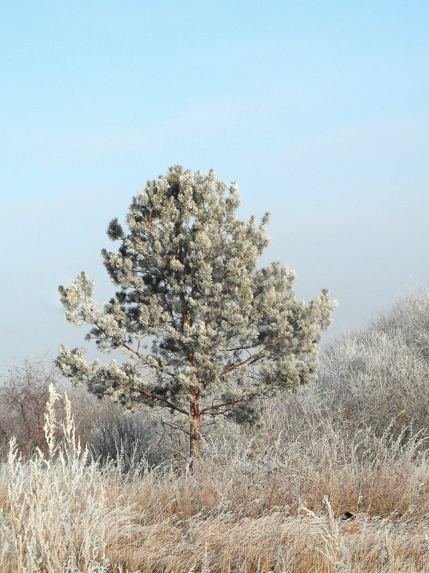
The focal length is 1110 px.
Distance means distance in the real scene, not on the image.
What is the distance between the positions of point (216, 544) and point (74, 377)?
8.09 m

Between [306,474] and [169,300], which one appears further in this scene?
[169,300]

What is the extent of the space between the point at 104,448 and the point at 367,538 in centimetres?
1489

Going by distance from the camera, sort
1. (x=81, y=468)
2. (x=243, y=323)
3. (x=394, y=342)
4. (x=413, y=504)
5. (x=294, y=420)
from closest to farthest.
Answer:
1. (x=81, y=468)
2. (x=413, y=504)
3. (x=243, y=323)
4. (x=294, y=420)
5. (x=394, y=342)

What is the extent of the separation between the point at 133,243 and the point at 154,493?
17.4 ft

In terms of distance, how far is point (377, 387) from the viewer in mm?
23672

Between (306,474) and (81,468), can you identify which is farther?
(306,474)

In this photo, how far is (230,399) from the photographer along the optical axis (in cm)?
1805

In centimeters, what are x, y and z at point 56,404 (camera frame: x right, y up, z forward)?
(-454, -338, 3197)

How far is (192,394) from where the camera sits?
1759 cm

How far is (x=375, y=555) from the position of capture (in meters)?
8.78

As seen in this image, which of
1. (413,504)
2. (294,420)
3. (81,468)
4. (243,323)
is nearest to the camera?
(81,468)

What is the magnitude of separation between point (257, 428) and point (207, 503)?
765cm

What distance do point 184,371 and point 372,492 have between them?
5.37 metres

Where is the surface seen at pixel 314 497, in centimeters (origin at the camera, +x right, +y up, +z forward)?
(108, -226, 1191)

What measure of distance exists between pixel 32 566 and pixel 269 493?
229 inches

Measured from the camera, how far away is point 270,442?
2244 centimetres

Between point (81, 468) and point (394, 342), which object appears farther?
point (394, 342)

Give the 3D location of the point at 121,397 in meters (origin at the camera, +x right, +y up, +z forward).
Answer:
(-1.48, -1.75, 17.61)

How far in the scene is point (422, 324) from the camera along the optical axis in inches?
1174

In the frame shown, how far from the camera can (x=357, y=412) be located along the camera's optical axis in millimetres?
23719

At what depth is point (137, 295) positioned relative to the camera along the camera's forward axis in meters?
17.7

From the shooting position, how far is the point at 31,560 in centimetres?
623
